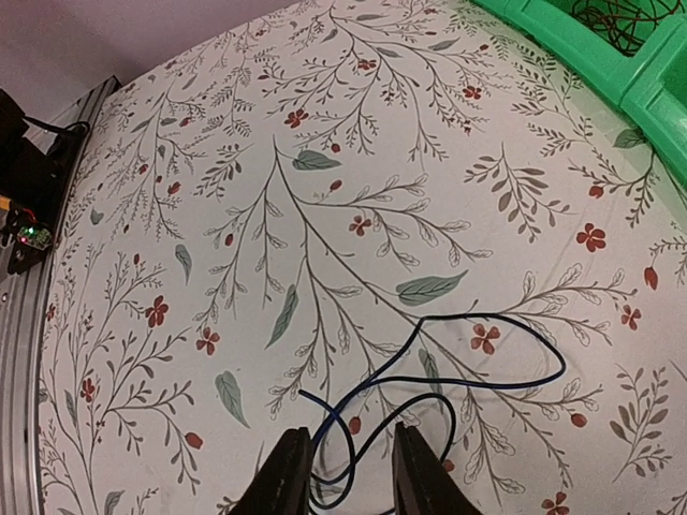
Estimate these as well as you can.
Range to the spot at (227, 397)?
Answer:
about 16.7 centimeters
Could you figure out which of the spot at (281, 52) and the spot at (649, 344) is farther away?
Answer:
the spot at (281, 52)
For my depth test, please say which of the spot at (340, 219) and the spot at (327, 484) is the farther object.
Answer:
the spot at (340, 219)
